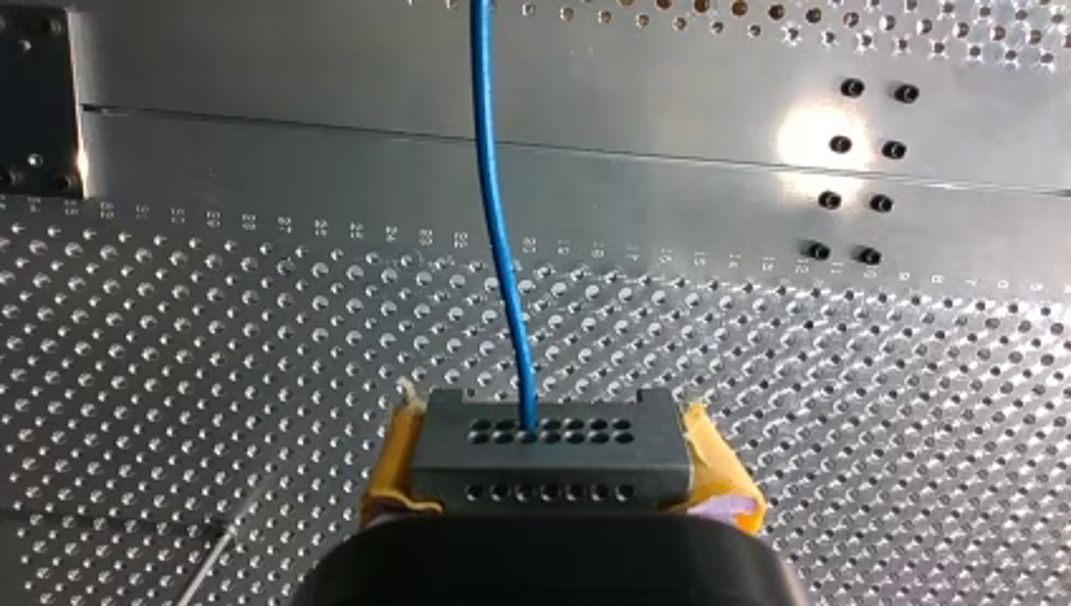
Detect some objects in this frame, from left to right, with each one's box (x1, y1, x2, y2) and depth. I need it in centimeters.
1. black metal bracket: [0, 5, 83, 199]; 40.9 cm
2. black screw: [894, 83, 919, 104]; 41.3 cm

